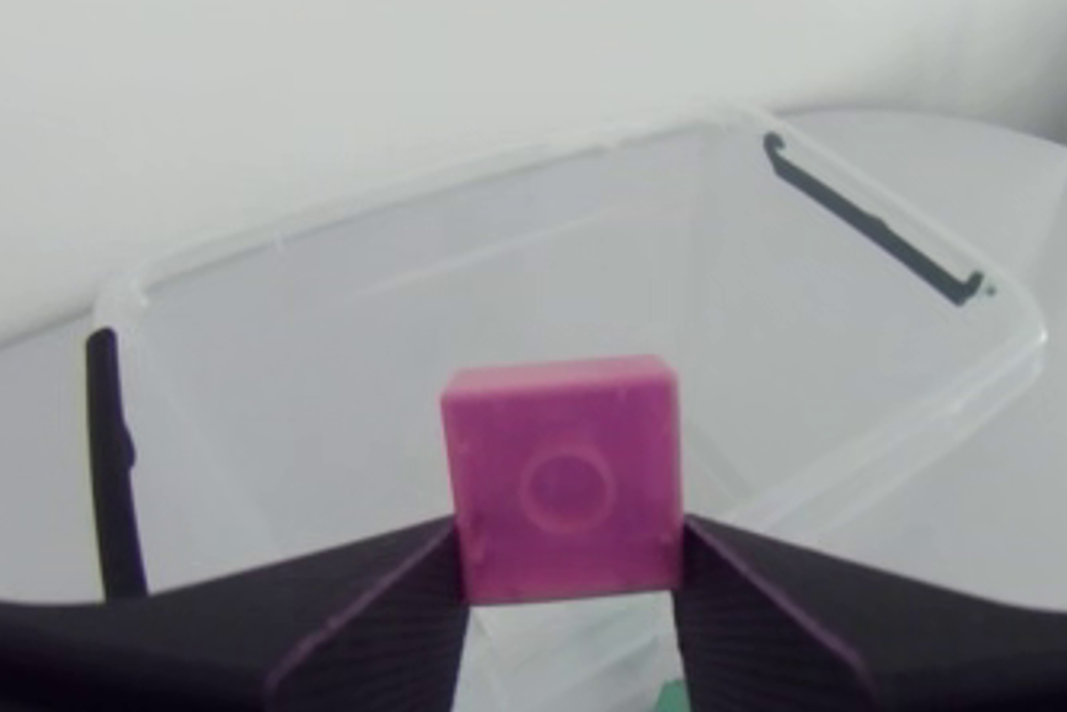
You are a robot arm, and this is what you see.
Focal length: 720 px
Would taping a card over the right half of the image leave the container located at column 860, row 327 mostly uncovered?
No

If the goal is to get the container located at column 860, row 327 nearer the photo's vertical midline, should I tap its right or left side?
Right

